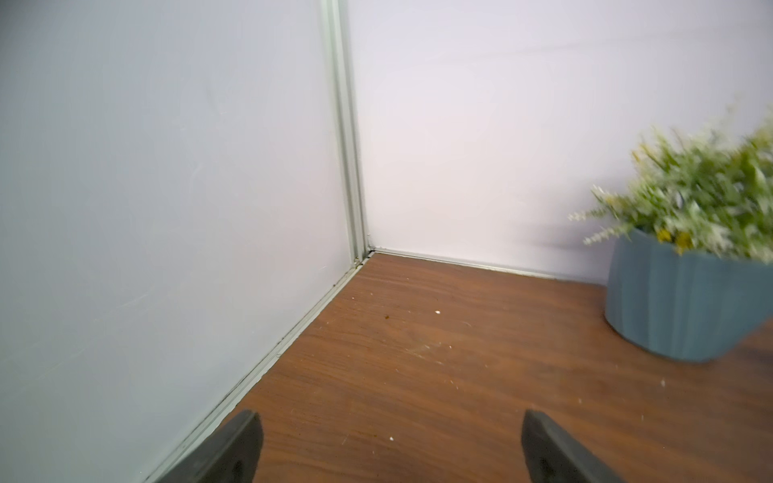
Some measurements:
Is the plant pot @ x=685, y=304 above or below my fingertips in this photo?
above
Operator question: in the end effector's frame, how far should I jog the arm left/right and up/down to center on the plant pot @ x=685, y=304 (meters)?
0.281 to the right and 0.064 down
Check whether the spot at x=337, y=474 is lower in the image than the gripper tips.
yes
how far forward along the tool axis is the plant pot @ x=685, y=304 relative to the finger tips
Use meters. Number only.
0.145
